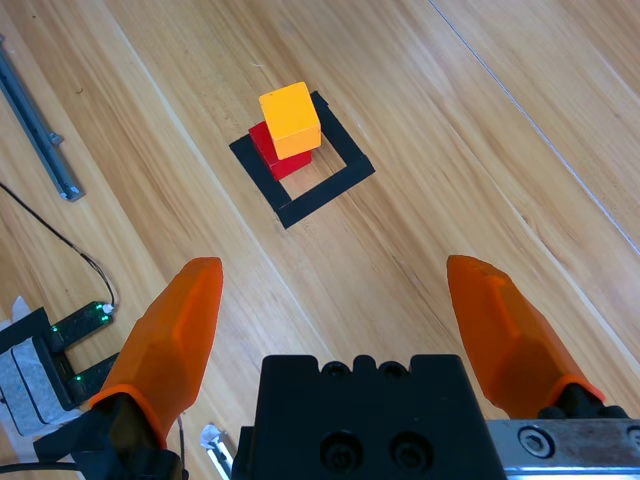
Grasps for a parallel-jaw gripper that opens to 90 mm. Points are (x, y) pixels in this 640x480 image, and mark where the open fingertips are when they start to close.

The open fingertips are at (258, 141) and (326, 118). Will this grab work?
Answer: Yes

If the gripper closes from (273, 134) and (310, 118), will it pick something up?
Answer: No

